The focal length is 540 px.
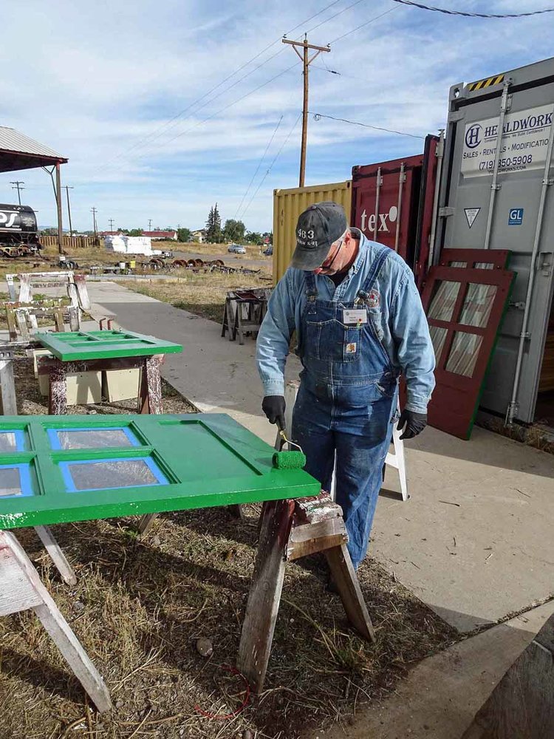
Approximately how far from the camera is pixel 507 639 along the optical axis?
2.44 meters

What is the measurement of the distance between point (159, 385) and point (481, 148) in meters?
3.63

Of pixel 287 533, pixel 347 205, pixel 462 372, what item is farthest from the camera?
pixel 347 205

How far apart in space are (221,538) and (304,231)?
1.90 metres

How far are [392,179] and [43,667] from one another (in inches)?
217

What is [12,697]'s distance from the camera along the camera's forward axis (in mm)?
2059

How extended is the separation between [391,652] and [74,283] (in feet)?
22.5

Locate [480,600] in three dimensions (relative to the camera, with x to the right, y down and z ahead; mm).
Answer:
(1022, 1159, 2721)

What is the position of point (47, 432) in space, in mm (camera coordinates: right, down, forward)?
(-1016, 280, 2400)

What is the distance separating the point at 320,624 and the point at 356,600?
0.97 ft

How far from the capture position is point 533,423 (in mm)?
4801

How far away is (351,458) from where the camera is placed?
102 inches

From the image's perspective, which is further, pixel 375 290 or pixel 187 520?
pixel 187 520

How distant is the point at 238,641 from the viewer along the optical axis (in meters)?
2.37

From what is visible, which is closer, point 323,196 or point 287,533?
point 287,533

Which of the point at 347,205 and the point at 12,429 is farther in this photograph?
the point at 347,205

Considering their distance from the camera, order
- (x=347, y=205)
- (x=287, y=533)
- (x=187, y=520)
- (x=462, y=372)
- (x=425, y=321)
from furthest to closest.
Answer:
(x=347, y=205), (x=462, y=372), (x=187, y=520), (x=425, y=321), (x=287, y=533)

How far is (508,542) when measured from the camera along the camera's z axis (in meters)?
3.24

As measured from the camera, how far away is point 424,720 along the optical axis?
201 centimetres

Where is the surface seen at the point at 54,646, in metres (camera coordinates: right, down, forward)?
(-0.96, 1.19, 2.33)

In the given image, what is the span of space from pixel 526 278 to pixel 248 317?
561cm

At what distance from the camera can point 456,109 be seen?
17.1ft

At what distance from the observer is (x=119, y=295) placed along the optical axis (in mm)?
15094
